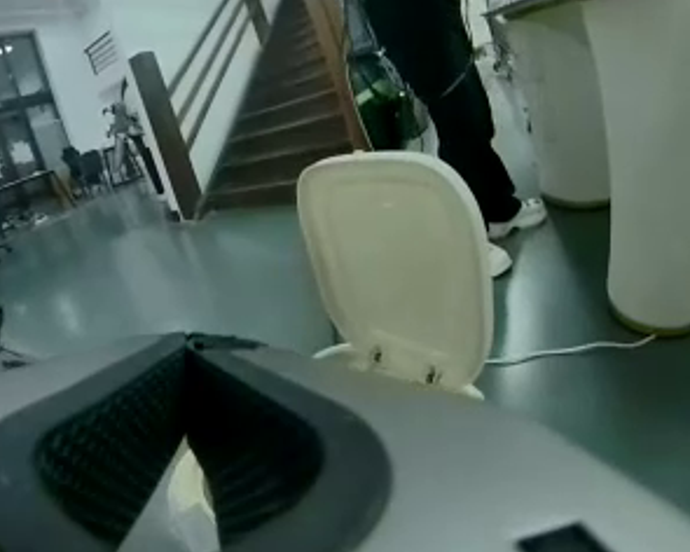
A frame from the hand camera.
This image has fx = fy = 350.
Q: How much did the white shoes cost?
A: Can't tell from the photo.
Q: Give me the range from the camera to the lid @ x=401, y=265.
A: about 35.0cm
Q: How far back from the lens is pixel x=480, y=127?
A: about 114.8cm
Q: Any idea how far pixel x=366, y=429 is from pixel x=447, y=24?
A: about 117.8cm
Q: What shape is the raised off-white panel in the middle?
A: A rectangle with rounded corners.
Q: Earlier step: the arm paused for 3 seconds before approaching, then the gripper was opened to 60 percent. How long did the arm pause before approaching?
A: It paused for 3 seconds.
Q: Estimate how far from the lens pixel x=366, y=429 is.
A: about 8.9cm
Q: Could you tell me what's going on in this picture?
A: A gripper in the foreground faces a raised off-white toilet-style lid in a room with a greenish floor, with a staircase and a person standing behind it.
